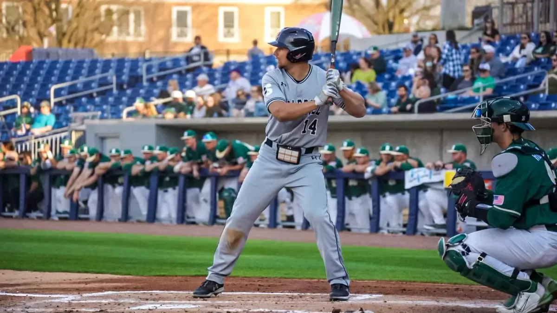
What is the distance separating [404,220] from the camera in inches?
529

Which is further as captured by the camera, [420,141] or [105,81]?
[105,81]

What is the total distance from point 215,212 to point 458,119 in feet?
16.6

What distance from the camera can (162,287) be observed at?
6.74m

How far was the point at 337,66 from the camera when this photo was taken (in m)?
20.0

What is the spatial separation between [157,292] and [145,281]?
98cm

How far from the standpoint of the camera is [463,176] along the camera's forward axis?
522 cm

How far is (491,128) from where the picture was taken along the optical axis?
5293 mm

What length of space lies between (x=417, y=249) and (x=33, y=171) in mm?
9245

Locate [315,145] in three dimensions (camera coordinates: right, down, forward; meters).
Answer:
(0.27, -0.08, 5.95)

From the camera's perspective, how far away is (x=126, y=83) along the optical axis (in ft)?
78.2

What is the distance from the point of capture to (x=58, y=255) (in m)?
9.77

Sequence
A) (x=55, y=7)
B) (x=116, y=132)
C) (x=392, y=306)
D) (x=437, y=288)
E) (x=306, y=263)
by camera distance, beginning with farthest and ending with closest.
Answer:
(x=55, y=7) → (x=116, y=132) → (x=306, y=263) → (x=437, y=288) → (x=392, y=306)

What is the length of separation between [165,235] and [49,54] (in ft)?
59.1

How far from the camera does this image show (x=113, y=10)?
40344 mm

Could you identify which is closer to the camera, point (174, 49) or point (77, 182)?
point (77, 182)

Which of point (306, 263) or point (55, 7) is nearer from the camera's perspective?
point (306, 263)

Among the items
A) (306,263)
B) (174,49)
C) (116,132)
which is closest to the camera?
(306,263)

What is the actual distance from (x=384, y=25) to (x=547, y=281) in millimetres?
29268

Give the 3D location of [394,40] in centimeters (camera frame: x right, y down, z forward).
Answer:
(322, -321, 2261)

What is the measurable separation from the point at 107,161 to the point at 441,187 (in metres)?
7.02

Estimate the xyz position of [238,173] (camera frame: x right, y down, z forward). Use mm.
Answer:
(-725, 302, 14758)

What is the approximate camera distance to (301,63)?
19.6 ft
